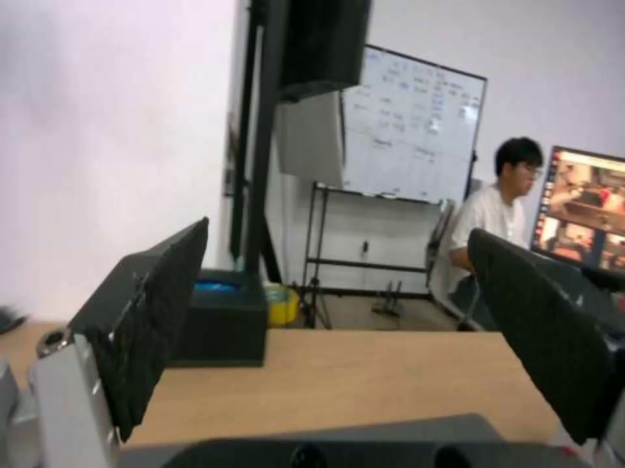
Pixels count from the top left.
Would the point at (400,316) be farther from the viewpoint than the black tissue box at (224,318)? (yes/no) yes
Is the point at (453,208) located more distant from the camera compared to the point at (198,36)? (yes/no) yes
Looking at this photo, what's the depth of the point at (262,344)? ~55.6 cm
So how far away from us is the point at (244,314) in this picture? ~53.7 cm
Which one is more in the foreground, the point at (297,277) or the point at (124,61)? the point at (124,61)
